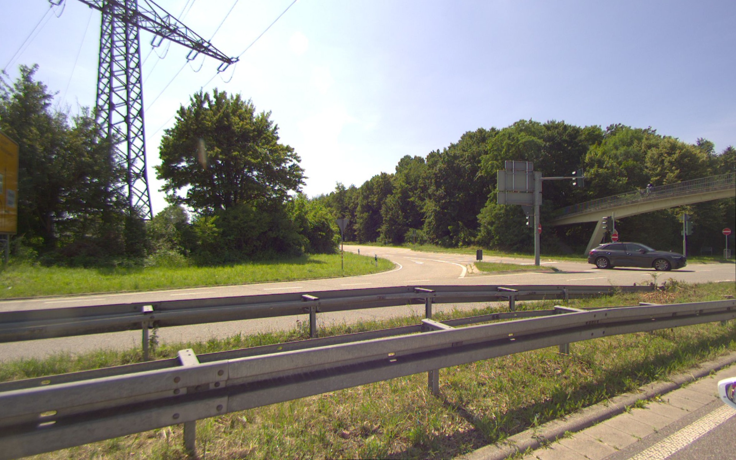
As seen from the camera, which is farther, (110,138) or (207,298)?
(110,138)

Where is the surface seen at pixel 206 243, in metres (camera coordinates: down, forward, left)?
(0.59, 21.31, 9.27)

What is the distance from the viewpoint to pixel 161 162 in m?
24.9

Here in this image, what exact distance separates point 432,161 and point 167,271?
67.6 m

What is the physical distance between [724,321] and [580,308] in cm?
203

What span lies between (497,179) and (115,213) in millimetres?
21906

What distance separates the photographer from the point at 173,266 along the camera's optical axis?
17423 mm

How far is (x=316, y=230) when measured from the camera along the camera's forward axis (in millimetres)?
35157

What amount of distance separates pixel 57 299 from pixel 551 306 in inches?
491

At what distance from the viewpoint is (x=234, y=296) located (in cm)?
1049

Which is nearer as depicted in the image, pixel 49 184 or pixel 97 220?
pixel 49 184

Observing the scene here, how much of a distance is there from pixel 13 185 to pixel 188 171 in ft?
37.0

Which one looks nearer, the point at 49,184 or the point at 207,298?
the point at 207,298

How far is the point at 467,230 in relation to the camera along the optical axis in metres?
62.8

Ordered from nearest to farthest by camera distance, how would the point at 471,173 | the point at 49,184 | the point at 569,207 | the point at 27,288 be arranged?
1. the point at 27,288
2. the point at 49,184
3. the point at 569,207
4. the point at 471,173

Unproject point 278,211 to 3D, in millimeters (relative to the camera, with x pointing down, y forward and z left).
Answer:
(-1560, 28989, 7069)

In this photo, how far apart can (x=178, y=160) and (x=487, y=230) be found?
143 feet

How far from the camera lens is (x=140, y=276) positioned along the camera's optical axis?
14.6 meters

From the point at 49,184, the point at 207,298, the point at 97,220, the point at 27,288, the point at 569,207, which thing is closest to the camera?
the point at 207,298

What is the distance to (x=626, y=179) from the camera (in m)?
52.7

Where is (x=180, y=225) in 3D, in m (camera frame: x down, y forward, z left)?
(-0.48, 25.41, 12.81)

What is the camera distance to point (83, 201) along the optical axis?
2101cm

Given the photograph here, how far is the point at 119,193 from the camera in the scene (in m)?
22.4
